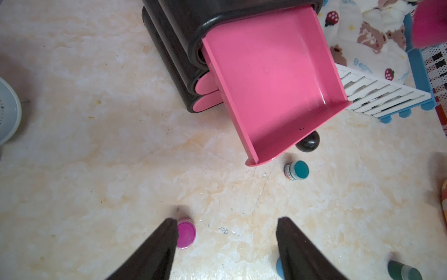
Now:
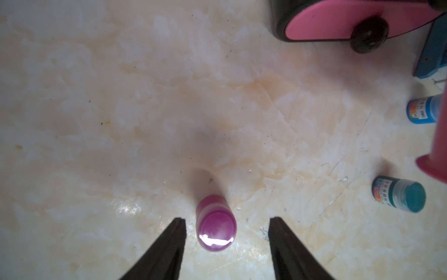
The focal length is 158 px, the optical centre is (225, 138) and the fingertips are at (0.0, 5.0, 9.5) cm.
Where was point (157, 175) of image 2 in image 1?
[143, 219]
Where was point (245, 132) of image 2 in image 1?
[191, 172]
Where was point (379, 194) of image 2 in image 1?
[287, 175]
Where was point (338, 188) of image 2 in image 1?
[262, 182]
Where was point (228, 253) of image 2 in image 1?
[202, 252]
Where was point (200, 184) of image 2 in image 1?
[171, 215]
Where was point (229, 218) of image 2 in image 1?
[192, 229]
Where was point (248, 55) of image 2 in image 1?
[180, 127]
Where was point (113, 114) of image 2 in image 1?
[107, 193]
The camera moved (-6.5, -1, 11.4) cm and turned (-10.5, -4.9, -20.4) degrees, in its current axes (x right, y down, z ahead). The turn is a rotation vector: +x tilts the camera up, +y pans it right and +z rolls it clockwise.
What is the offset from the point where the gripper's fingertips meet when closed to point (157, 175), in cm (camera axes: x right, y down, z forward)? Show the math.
In image 1: (143, 219)
Lens distortion: small, but non-square pixels can throw off triangulation
Estimated depth ≈ 15.0 cm
Right of the camera = (x - centre x) * depth / focal length = (157 - 225) * 15.0 / 158 = -6.5 cm
Down from the camera = (y - centre y) * depth / focal length = (175 - 138) * 15.0 / 158 = 3.5 cm
Offset = (right, down, depth) - fingertips = (-6.5, 3.5, 15.0) - (0.0, 5.0, 9.5) = (-6.5, -1.5, 5.5) cm
Would the fingertips close on that exact spot? no
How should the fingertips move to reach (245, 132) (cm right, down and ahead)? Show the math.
In image 1: (191, 172)
Lens distortion: small
Without the rotation = (191, 172) rotated by (10.5, 4.9, 20.4) degrees = (201, 132)
Shift in x = 201 - 245 = -44 px
Pixels from centre = 201 - 225 = -24 px
Depth = (focal length * move right - pixels from centre * move ahead) / shift = (158 * (-6.5) - (-24) * 11.4) / (-44) = (-1027 - (-273.6)) / (-44) = -753.4 / (-44) = 17.1 cm
Right of the camera = (x - centre x) * depth / focal length = (245 - 225) * 17.1 / 158 = 2.2 cm
Down from the camera = (y - centre y) * depth / focal length = (132 - 138) * 17.1 / 158 = -0.6 cm
Offset = (right, down, depth) - fingertips = (2.2, -0.6, 17.1) - (0.0, 5.0, 9.5) = (2.2, -5.6, 7.6) cm
Would the fingertips close on that exact spot? no
